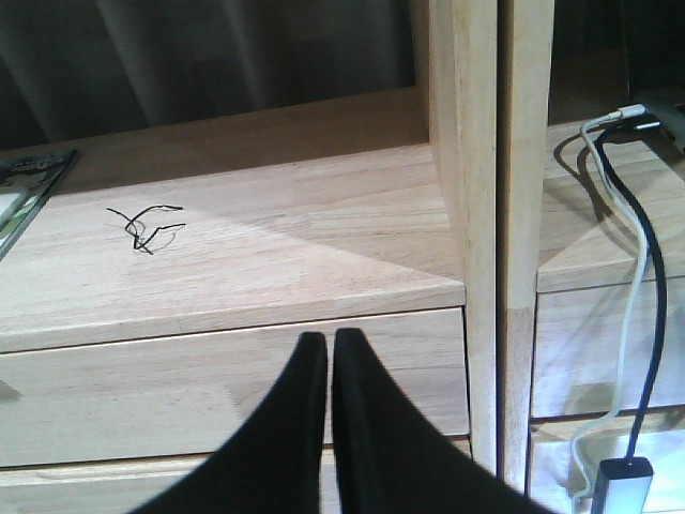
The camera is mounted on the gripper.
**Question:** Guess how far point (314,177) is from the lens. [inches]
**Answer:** 17.7 in

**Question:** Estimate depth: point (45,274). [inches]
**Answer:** 15.6 in

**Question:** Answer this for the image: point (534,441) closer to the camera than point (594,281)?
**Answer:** no

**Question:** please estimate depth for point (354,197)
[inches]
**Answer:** 16.2 in

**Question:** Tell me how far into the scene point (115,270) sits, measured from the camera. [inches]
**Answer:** 15.2 in

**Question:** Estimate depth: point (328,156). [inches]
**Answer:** 18.7 in

